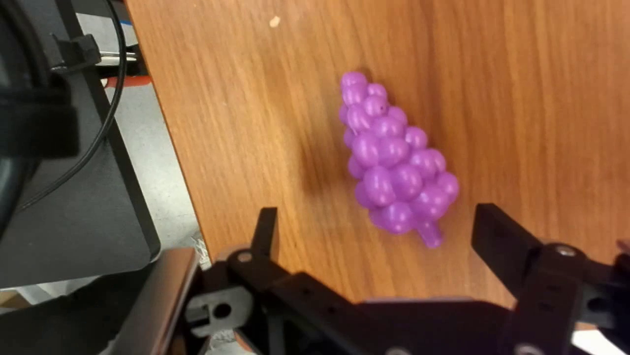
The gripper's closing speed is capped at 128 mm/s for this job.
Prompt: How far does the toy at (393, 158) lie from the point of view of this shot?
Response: 164 mm

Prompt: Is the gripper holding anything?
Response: No, its fingers are open and empty.

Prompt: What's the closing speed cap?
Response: The closing speed is capped at 128 mm/s.

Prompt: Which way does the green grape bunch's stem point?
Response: The bunch is purple; its stem points toward the lower right.

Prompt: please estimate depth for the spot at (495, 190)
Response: 192 mm

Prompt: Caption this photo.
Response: Plastic grapes below a robot gripper

